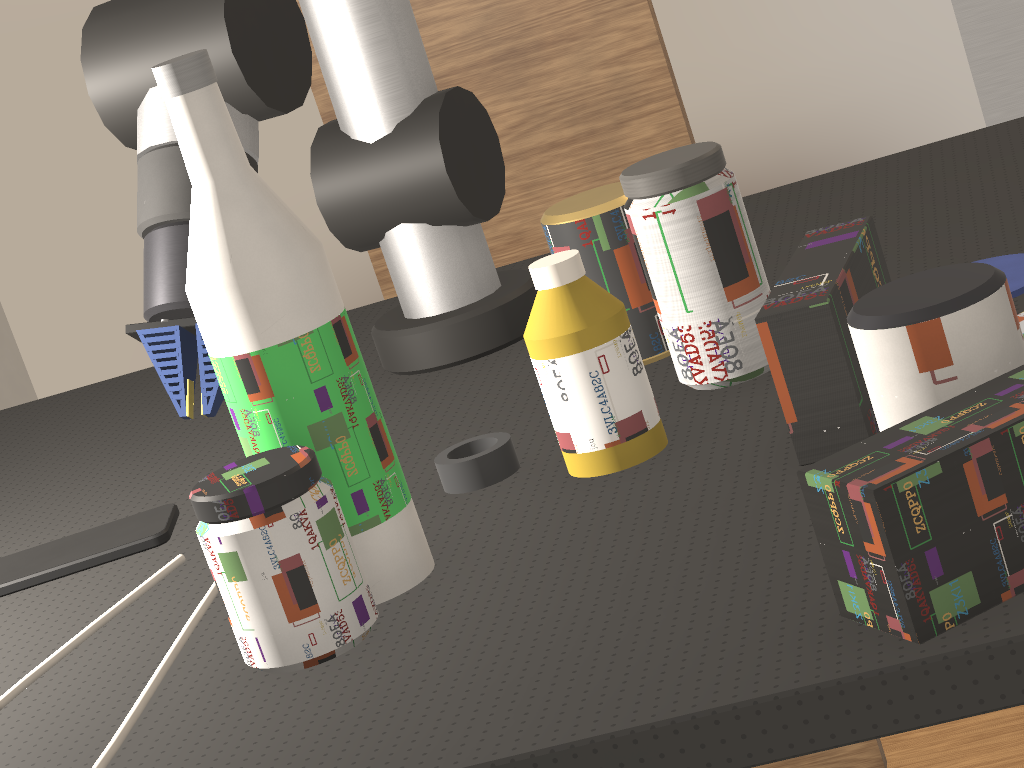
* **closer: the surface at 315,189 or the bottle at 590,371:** the bottle at 590,371
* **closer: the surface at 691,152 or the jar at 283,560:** the jar at 283,560
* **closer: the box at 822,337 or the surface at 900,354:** the surface at 900,354
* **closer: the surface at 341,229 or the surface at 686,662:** the surface at 686,662
